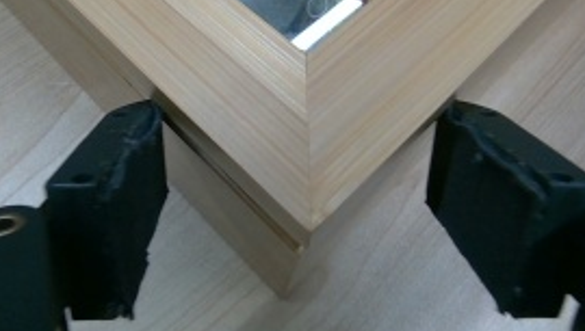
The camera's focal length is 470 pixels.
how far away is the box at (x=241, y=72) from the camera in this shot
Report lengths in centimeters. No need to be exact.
Approximately 10 centimetres
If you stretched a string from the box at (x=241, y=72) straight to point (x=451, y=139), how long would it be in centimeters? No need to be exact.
Approximately 4 centimetres
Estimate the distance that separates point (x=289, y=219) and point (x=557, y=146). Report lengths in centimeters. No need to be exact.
Approximately 14 centimetres
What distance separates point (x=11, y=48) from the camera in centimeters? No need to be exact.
Approximately 19 centimetres
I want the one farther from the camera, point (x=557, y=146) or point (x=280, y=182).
Point (x=557, y=146)
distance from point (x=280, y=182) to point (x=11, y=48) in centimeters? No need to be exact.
Approximately 16 centimetres
